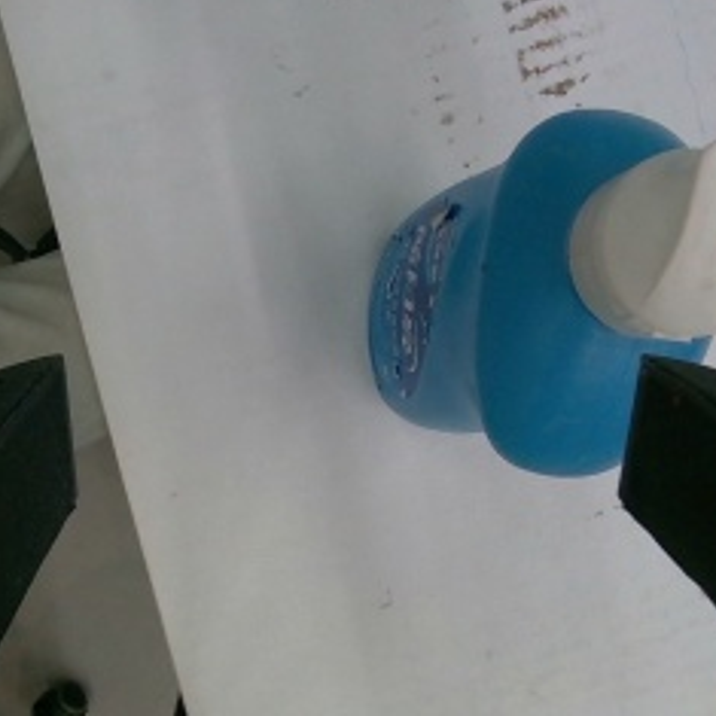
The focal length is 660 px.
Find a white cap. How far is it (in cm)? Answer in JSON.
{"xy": [677, 230], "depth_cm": 10.5}
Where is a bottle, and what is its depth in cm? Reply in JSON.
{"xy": [574, 266], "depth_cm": 12.5}
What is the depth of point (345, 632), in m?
0.303
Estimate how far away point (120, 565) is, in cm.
94.1
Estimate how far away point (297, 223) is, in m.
0.302
